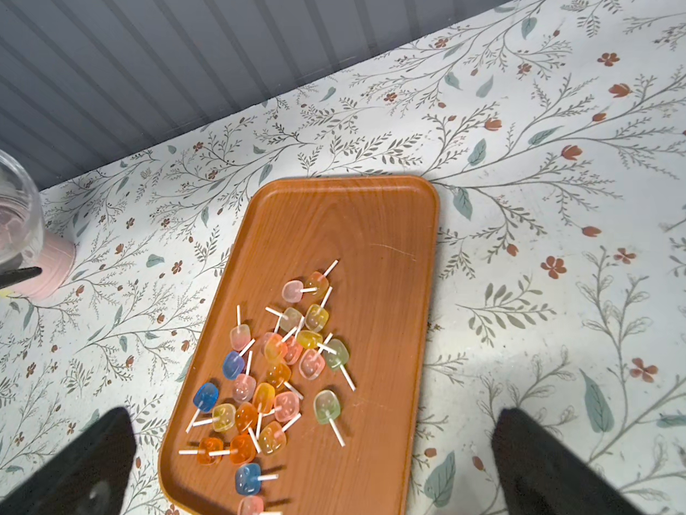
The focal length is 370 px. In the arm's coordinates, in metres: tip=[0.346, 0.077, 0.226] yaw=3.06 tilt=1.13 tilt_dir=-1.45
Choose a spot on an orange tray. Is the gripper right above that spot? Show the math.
Orange tray: pixel (349, 228)
Where the gripper would land: (438, 480)
Offset right in the image ≈ -0.053 m
Offset up in the image ≈ 0.202 m
Image right, in the arm's axes = (cos(yaw), sin(yaw)) = (cos(3.06), sin(3.06)) = (-0.997, 0.082)
Image up, in the arm's axes = (-sin(yaw), cos(yaw)) = (-0.082, -0.997)
Move = offset right × image right + offset up × image up = -0.053 × (-0.997, 0.082) + 0.202 × (-0.082, -0.997) = (0.036, -0.206) m
New position = tip + move = (0.346, 0.077) + (0.036, -0.206) = (0.382, -0.129) m
Distance to move = √(0.036² + (-0.206)²) = 0.209 m
Lined up (within 0.02 m)? 0.209 ≥ 0.02, so no
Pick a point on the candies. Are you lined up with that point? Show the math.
Candies: pixel (271, 383)
Where the gripper would land: (438, 480)
Offset right in the image ≈ -0.134 m
Offset up in the image ≈ 0.068 m
Image right, in the arm's axes = (cos(yaw), sin(yaw)) = (cos(3.06), sin(3.06)) = (-0.997, 0.082)
Image up, in the arm's axes = (-sin(yaw), cos(yaw)) = (-0.082, -0.997)
Move = offset right × image right + offset up × image up = -0.134 × (-0.997, 0.082) + 0.068 × (-0.082, -0.997) = (0.128, -0.079) m
New position = tip + move = (0.346, 0.077) + (0.128, -0.079) = (0.474, -0.002) m
Distance to move = √(0.128² + (-0.079)²) = 0.150 m
Lined up (within 0.02 m)? 0.150 ≥ 0.02, so no
